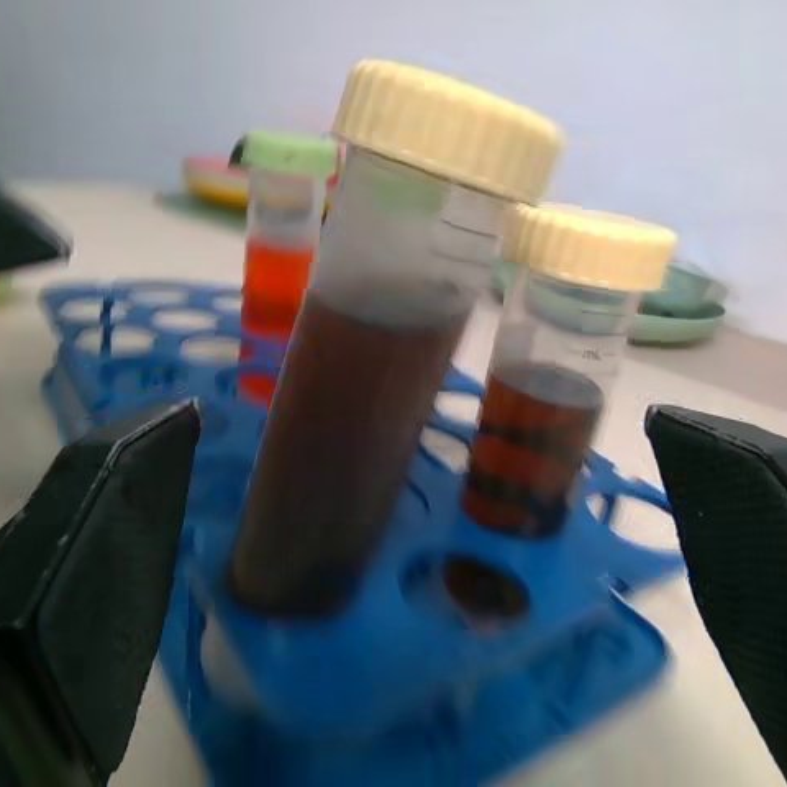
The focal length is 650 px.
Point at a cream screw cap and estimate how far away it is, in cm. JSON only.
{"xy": [413, 115], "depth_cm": 8.8}
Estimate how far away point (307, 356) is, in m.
0.106
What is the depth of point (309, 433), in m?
0.109
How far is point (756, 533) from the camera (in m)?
0.072
